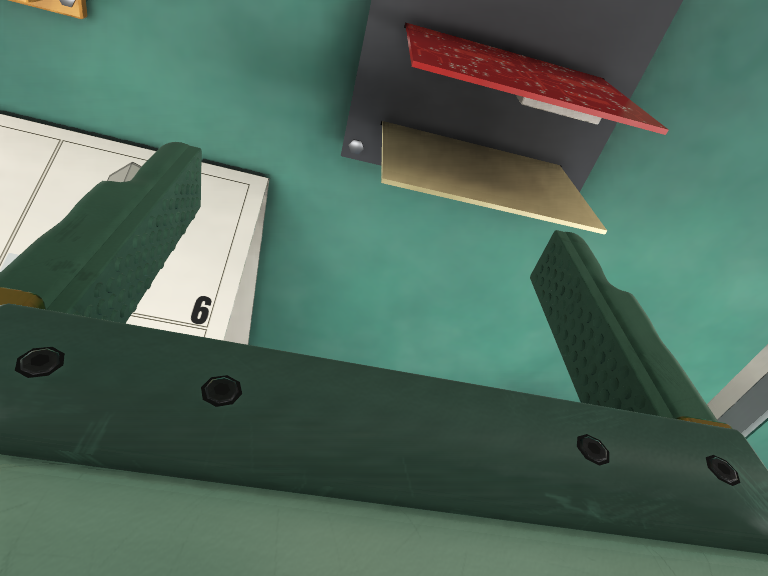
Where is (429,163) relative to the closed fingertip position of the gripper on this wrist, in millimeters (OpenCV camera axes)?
(21, -33, 60)

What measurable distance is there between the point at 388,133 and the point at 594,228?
0.338 feet

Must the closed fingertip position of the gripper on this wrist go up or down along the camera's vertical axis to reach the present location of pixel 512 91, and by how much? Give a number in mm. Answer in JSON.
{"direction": "up", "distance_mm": 46}

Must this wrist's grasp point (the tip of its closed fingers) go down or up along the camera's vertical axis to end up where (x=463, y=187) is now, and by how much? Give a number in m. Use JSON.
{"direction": "up", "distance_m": 0.020}

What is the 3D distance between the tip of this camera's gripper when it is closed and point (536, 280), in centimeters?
5.6

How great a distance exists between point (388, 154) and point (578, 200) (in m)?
0.090

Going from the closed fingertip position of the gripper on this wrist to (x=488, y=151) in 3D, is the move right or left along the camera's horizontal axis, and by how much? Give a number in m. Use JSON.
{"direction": "right", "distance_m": 0.054}

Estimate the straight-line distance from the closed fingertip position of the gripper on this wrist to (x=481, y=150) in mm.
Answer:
115

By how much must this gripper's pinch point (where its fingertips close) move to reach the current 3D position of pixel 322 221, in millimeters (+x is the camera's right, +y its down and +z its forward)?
(-38, -20, 149)

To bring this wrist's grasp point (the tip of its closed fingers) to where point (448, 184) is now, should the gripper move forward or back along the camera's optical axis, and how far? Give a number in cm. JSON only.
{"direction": "forward", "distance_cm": 4.6}

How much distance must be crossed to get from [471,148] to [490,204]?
0.198 ft

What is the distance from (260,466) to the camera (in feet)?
0.172

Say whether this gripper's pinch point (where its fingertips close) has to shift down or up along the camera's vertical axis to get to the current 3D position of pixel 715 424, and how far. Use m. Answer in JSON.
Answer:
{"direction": "down", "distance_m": 0.049}

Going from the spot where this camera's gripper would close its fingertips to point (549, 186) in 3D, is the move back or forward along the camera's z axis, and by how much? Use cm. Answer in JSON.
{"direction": "forward", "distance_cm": 7.4}

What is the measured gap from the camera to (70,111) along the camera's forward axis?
0.259 meters

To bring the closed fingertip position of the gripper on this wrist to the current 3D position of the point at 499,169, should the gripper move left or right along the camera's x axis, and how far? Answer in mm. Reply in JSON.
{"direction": "right", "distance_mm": 56}

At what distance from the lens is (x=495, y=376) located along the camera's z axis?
1.265ft

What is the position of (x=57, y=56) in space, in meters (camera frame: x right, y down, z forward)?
(-0.166, -0.118, 0.243)

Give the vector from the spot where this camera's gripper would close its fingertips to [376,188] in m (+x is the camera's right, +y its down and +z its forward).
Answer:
(-0.003, -0.038, 0.135)

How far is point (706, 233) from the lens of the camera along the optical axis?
0.305 m
